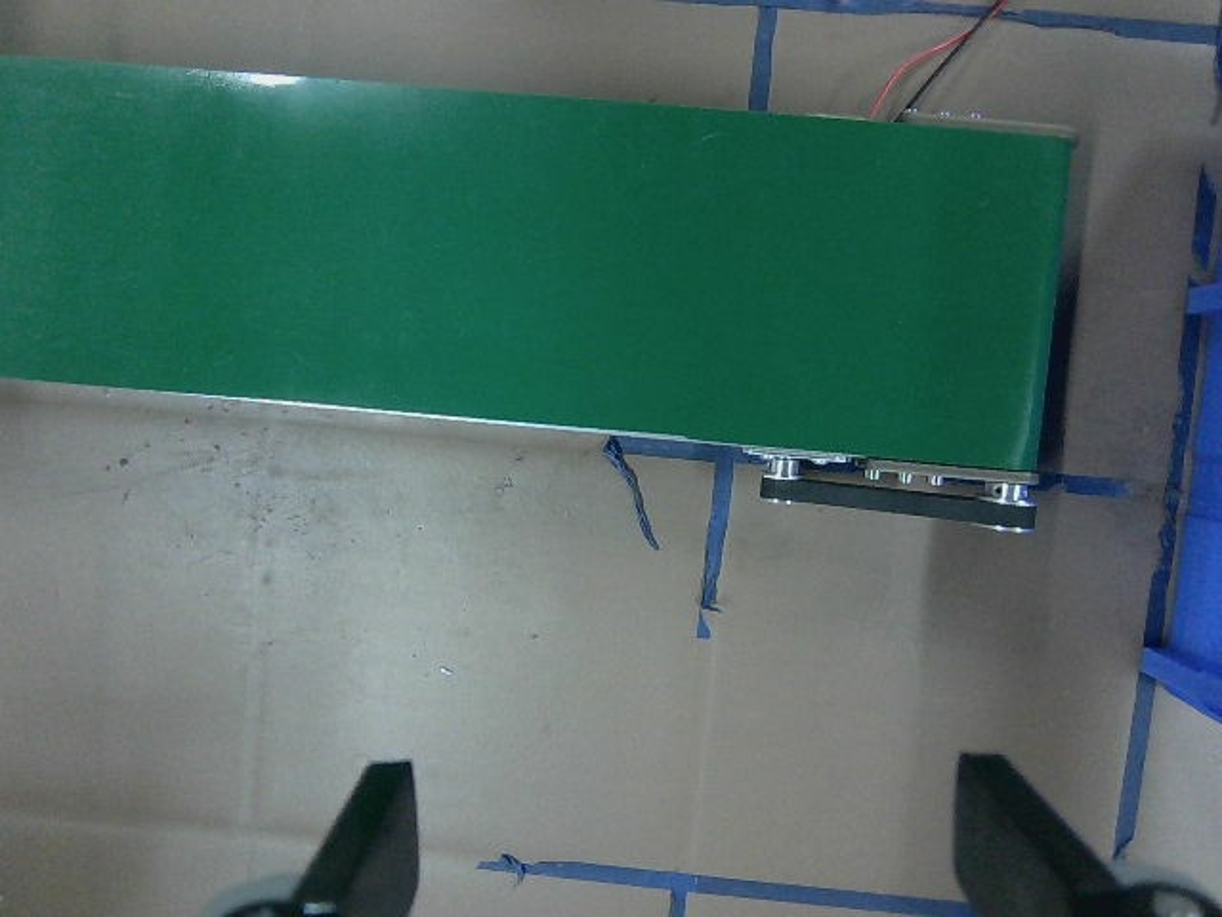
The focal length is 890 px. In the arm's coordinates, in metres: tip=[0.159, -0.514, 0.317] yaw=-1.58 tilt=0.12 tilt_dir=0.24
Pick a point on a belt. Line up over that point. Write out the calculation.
Belt: at (535, 230)
Spot straight below the gripper: (658, 569)
Error right in the image: about -0.053 m
Error up in the image: about 0.165 m
Image right, in the arm's axes = (cos(yaw), sin(yaw)) = (cos(-1.58), sin(-1.58)) = (-0.009, -1.000)
Image up, in the arm's axes = (-sin(yaw), cos(yaw)) = (1.000, -0.009)
Move = error right * image right + error up * image up = -0.053 * (-0.009, -1.000) + 0.165 * (1.000, -0.009) = (0.165, 0.052) m
Goal = tip + move = (0.159, -0.514) + (0.165, 0.052) = (0.324, -0.462) m
Distance to move = sqrt(0.165^2 + 0.052^2) = 0.173 m
Lined up before moving (within 0.02 m)? 0.173 >= 0.02, so no
